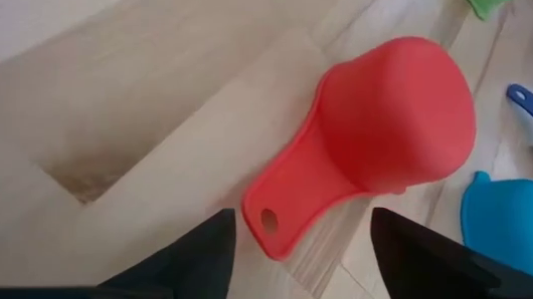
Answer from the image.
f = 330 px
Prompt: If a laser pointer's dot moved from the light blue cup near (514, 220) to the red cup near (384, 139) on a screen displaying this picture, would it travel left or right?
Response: left

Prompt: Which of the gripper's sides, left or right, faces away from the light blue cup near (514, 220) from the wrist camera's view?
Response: left

